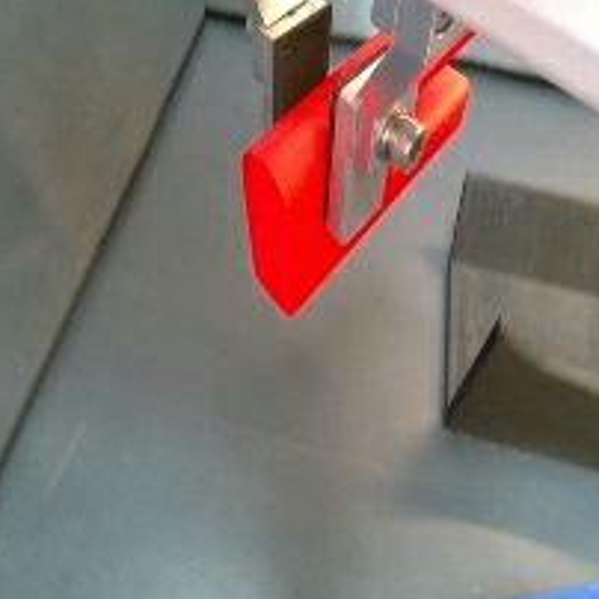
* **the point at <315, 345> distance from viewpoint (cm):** 25.8
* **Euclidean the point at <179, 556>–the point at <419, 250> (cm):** 18.5
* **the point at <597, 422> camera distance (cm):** 20.5
